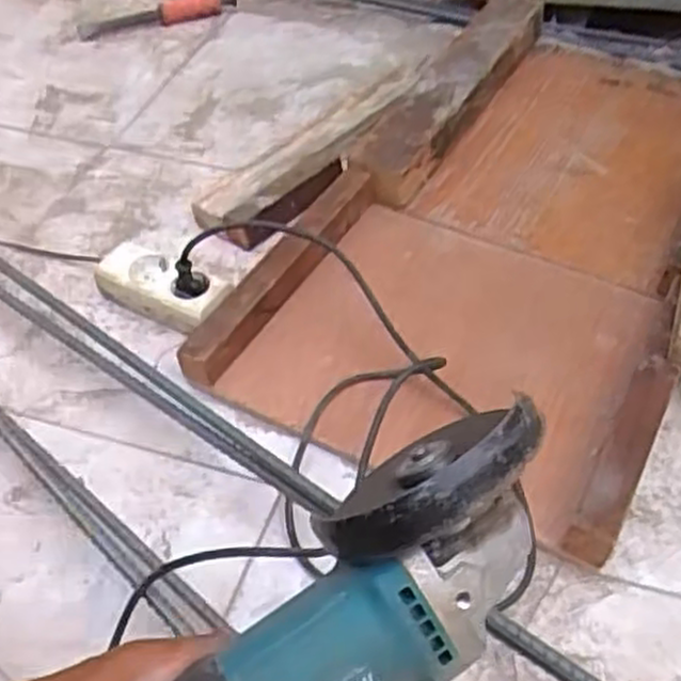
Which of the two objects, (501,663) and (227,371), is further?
(227,371)

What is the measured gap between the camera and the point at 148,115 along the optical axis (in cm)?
111.6

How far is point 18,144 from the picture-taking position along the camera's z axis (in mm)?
1106

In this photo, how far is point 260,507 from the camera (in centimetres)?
70.5

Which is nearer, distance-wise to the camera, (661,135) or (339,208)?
(339,208)

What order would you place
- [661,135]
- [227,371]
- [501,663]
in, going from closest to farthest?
[501,663] < [227,371] < [661,135]

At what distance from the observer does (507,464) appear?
326 mm

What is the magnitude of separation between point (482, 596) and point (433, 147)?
69.2 cm

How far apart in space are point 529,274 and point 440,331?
12.1cm

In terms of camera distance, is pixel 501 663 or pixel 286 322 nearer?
pixel 501 663

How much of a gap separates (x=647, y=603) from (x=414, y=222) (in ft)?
1.534

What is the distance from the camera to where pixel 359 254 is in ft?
2.935

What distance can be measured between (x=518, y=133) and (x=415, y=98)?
5.42 inches

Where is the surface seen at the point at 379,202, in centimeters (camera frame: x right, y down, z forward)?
(4.4, -15.4, 92.8)

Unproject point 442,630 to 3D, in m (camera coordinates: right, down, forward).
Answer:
(0.042, 0.120, 0.343)

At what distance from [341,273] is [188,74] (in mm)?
554

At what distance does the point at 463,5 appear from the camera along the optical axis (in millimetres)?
1341

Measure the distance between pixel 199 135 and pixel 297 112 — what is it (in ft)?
0.443

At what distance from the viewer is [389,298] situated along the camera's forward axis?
86.7cm

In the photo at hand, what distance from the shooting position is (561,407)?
769mm

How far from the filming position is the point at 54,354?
85.7cm

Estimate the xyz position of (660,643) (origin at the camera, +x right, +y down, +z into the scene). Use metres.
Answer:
(0.239, 0.226, 0.615)

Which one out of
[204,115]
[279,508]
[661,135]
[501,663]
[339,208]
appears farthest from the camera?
[204,115]
